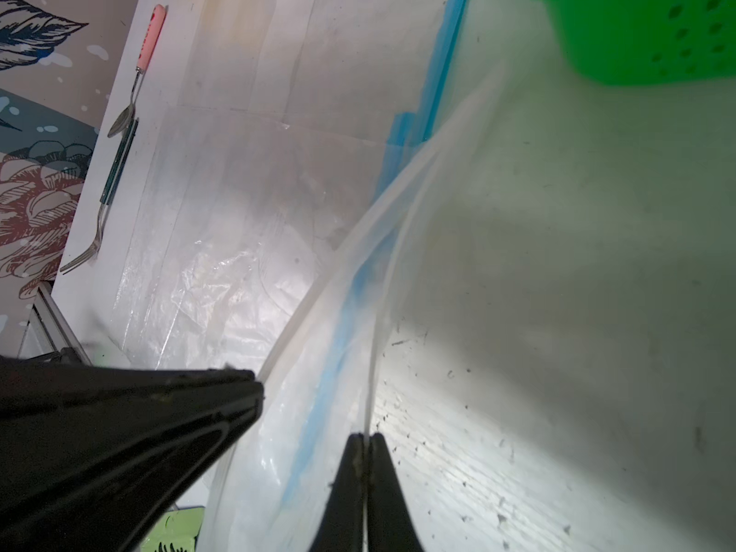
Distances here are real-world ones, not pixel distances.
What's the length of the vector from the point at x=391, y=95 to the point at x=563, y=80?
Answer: approx. 9.8cm
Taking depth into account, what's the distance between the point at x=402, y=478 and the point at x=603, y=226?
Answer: approx. 15.1cm
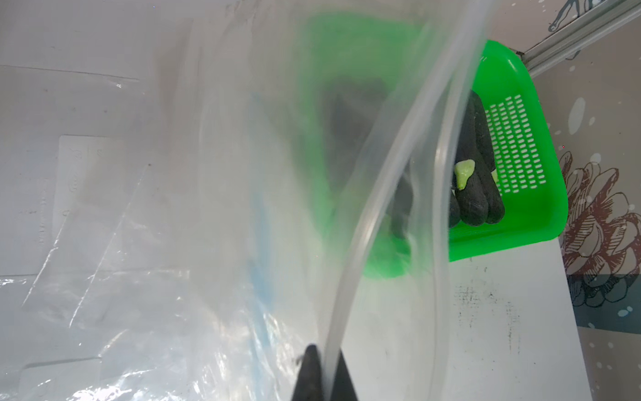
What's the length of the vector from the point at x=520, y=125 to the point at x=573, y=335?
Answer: approx. 33.9cm
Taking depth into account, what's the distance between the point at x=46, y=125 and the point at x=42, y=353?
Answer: approx. 18.6cm
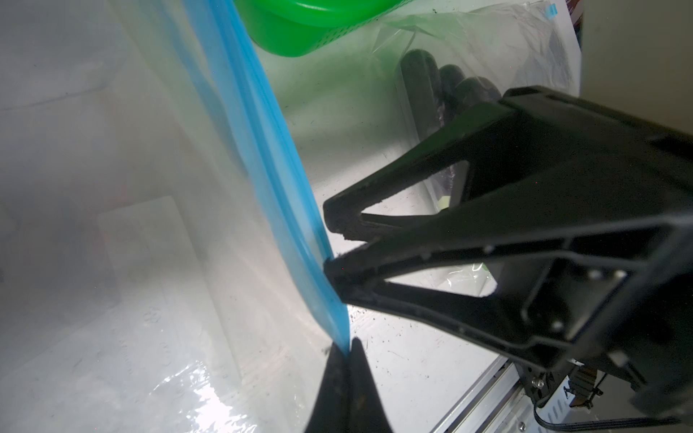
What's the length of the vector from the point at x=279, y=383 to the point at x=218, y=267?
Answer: approx. 9.9cm
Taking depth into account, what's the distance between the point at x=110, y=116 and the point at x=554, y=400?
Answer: approx. 52.2cm
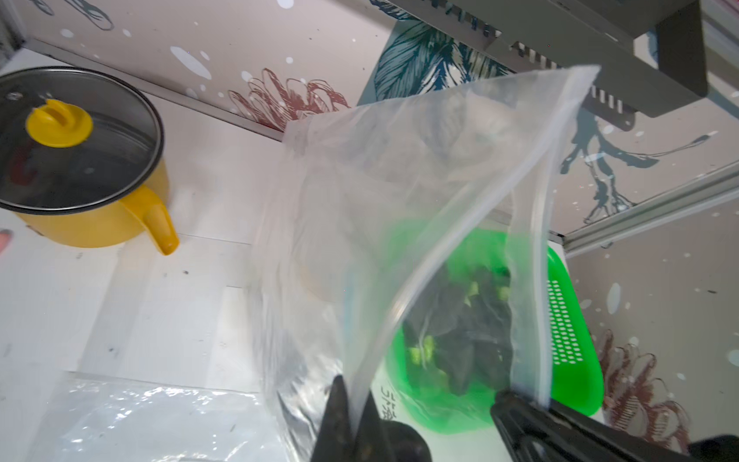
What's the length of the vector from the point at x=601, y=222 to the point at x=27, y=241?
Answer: approx. 105.0cm
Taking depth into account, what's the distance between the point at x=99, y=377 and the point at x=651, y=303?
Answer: approx. 92.6cm
